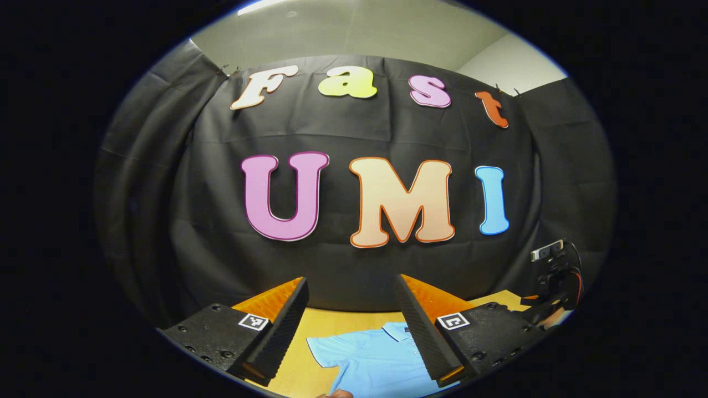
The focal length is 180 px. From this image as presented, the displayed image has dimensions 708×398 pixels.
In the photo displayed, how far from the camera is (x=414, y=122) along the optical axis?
56.1 centimetres

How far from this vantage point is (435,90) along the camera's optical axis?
0.58 meters

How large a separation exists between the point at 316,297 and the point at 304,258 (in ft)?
0.59

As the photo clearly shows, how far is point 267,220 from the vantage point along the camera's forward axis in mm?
506

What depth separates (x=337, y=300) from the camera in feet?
1.67

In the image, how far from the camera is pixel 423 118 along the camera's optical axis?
56.1cm

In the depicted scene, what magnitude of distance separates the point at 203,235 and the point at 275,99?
0.70 m

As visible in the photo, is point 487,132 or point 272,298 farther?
point 487,132

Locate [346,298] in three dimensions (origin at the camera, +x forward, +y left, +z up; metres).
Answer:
(0.507, 0.024, -0.378)

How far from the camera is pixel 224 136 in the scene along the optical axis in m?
0.55

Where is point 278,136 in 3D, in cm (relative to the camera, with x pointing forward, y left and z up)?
(54.3, 26.4, 24.8)

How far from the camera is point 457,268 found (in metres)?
0.48

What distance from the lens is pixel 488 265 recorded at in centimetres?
46.2

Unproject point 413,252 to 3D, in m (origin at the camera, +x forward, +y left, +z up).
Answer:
(0.492, -0.181, -0.183)

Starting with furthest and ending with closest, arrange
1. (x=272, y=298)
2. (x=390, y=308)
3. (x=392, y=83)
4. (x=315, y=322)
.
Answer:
(x=392, y=83) > (x=390, y=308) > (x=315, y=322) > (x=272, y=298)

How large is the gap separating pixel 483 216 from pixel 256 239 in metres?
0.76

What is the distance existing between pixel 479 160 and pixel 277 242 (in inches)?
30.39

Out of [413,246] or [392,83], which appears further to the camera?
[392,83]

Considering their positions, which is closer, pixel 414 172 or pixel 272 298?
pixel 272 298

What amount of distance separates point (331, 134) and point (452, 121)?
1.530 feet

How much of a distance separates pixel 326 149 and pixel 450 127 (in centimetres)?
47.0

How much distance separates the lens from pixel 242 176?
526mm

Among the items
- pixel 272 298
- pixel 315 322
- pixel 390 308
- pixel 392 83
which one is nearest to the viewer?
pixel 272 298
